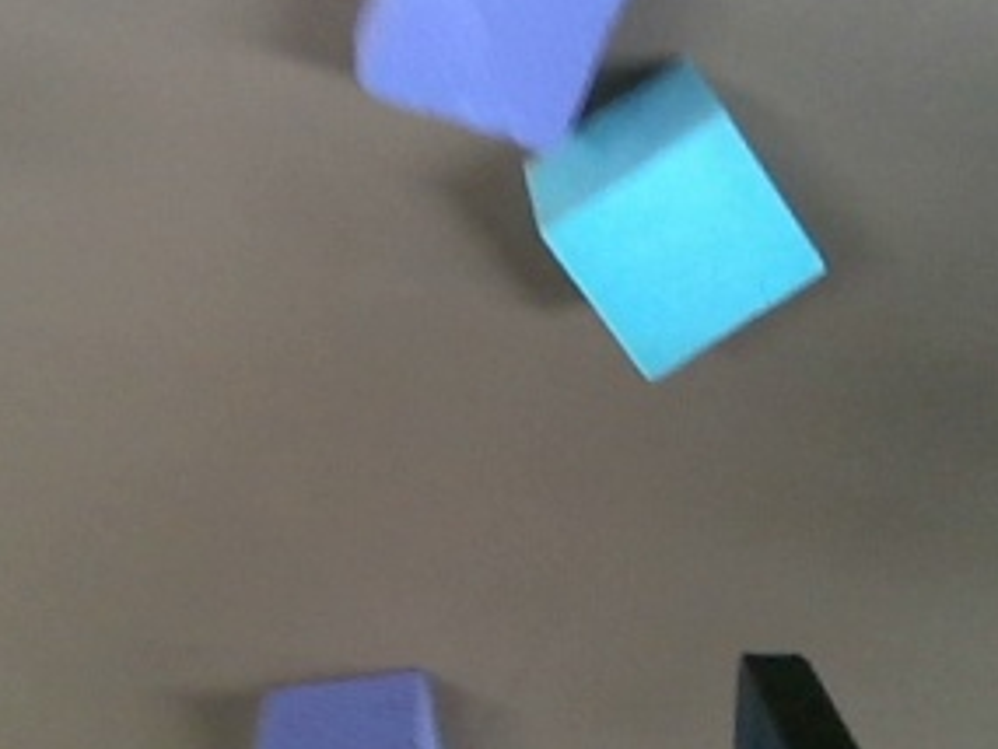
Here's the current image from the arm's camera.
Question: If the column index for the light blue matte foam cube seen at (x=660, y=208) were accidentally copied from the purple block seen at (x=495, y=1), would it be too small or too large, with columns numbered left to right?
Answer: too small

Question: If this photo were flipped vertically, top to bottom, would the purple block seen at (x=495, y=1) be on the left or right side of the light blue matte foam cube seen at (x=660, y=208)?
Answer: left

